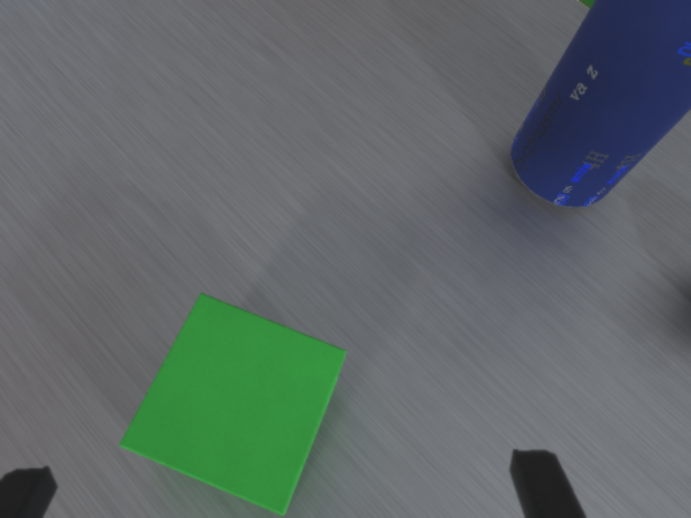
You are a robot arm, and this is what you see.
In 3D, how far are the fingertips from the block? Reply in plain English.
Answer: The gap is 9.0cm.
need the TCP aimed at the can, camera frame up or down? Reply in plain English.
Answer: Up, in its own frame.
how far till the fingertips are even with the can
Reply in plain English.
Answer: 15.0cm forward.
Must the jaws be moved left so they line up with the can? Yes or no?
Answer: no
